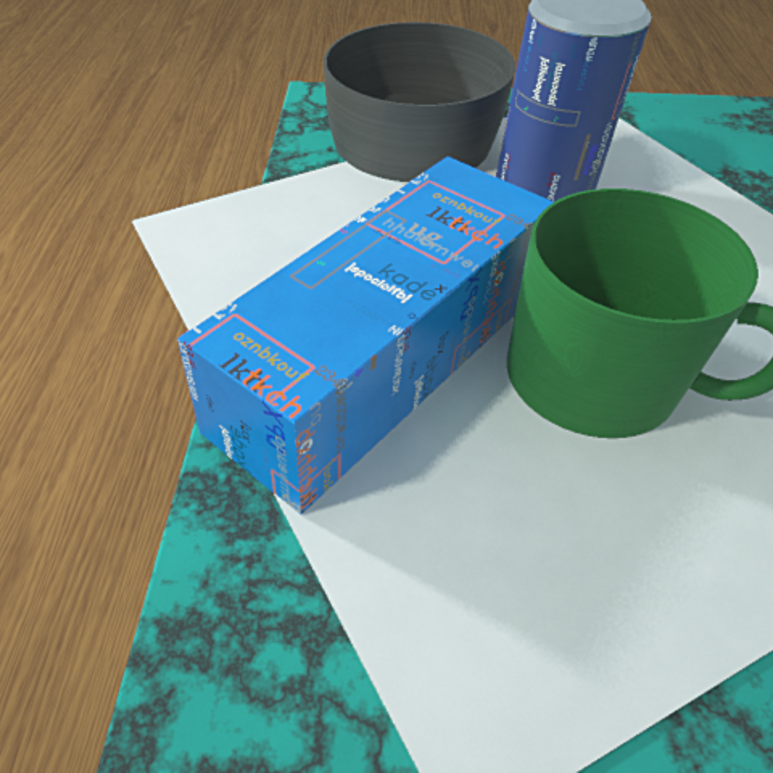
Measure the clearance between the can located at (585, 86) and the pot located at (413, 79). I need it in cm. 1.3cm.
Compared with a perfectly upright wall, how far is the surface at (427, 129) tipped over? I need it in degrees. 4°.
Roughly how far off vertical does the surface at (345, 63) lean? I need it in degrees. 4°.
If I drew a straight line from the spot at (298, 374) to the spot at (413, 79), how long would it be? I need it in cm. 37.5cm.
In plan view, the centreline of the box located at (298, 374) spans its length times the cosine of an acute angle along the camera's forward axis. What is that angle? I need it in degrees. 35°.
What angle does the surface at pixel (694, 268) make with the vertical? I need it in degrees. 2°.
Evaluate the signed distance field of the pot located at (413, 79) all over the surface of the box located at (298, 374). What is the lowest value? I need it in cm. 7.2cm.
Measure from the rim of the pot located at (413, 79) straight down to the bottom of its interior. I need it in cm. 5.2cm.
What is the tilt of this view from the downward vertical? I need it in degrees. 42°.
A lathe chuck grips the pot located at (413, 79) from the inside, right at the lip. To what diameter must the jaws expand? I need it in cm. 12.9cm.
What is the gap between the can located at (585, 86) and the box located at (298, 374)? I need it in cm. 6.8cm.
